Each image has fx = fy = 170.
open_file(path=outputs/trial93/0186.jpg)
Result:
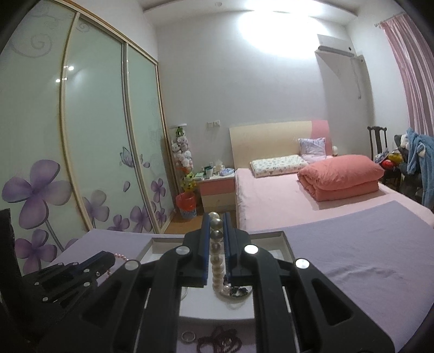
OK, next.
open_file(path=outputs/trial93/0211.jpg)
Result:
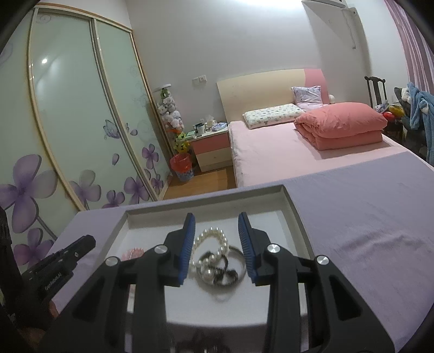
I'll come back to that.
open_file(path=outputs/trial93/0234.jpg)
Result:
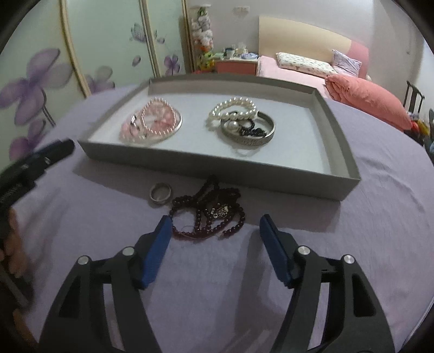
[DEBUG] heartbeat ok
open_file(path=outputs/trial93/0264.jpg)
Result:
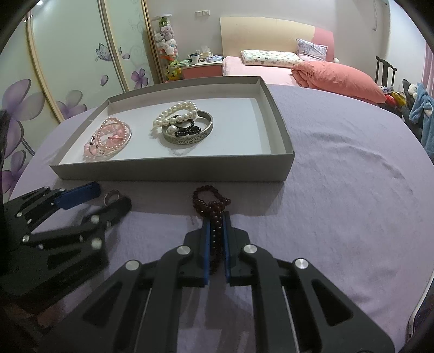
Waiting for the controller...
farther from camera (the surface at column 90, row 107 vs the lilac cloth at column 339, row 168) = surface at column 90, row 107
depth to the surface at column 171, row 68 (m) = 1.7
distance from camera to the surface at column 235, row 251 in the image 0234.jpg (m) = 0.1
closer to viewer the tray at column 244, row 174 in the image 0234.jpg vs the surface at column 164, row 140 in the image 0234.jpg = tray at column 244, row 174 in the image 0234.jpg
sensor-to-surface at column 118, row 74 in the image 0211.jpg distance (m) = 1.3
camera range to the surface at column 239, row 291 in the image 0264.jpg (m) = 0.1
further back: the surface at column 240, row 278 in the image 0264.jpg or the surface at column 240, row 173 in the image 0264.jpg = surface at column 240, row 173 in the image 0264.jpg
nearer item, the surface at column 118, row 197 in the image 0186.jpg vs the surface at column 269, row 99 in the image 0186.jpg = surface at column 118, row 197 in the image 0186.jpg
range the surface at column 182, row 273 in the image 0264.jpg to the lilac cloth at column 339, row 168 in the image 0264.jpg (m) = 0.2
